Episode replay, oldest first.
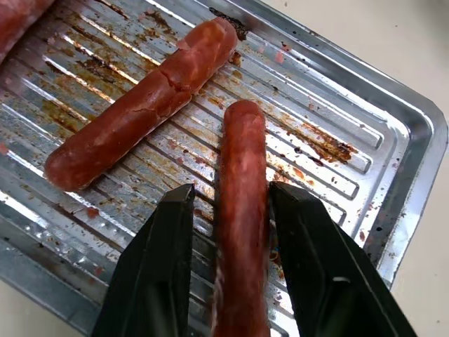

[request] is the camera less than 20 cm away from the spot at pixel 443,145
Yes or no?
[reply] yes
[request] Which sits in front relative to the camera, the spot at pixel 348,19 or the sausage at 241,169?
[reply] sausage at 241,169
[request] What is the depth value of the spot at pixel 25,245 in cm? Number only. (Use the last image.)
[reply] 10.0
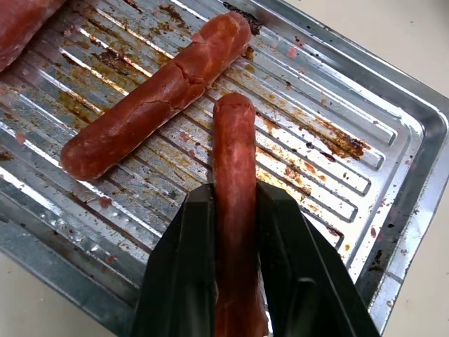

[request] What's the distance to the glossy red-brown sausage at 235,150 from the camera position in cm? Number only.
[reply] 9.0
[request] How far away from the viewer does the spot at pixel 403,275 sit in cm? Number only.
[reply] 10.6
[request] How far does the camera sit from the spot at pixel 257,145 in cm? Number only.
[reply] 12.3
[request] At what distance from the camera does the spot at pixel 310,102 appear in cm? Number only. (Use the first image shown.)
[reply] 13.4
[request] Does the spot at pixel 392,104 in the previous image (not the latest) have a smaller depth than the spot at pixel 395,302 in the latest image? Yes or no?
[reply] no
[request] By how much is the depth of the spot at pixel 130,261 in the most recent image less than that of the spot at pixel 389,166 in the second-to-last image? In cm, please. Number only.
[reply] 2.7
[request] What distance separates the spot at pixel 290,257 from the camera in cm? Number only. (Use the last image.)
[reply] 6.1
